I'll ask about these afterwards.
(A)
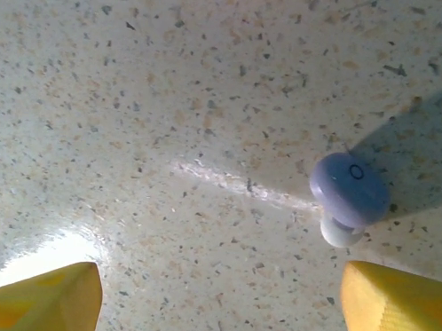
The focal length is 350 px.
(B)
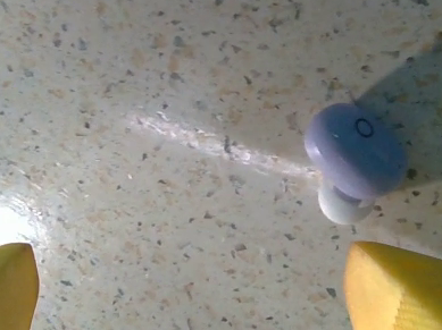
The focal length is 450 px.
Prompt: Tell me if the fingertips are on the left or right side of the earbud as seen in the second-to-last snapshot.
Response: left

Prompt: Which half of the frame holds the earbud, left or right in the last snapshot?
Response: right

